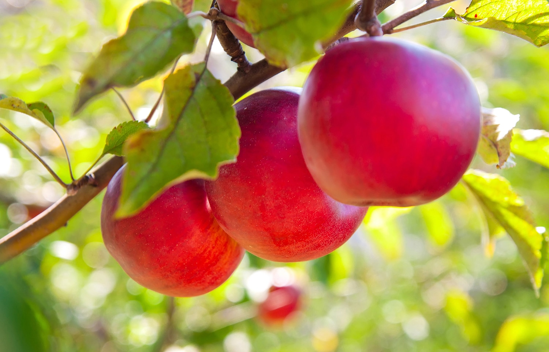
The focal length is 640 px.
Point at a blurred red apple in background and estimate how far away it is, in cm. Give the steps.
Position in the image: (280, 304)
Edge pixels: (261, 320), (299, 289)
Size in the image = √((299 - 261)² + (320 - 289)²) = 49 px
True size ≈ 7.1 cm
Depth = focal length × true size / size in the image = 640 × 7.1 / 49 = 92.7 cm
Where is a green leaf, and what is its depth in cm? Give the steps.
Position in the image: (181, 138)
Edge pixels: (120, 215), (223, 85)
Size in the image = √((223 - 120)² + (215 - 85)²) = 166 px
True size ≈ 6.5 cm
Depth = focal length × true size / size in the image = 640 × 6.5 / 166 = 25.1 cm
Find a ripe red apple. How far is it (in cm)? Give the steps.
Position in the image: (387, 122)
Edge pixels: (298, 119), (479, 126)
Size in the image = √((479 - 298)² + (126 - 119)²) = 181 px
True size ≈ 7.0 cm
Depth = focal length × true size / size in the image = 640 × 7.0 / 181 = 24.8 cm
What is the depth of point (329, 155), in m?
0.25
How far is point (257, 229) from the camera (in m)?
0.31
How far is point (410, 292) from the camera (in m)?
1.17
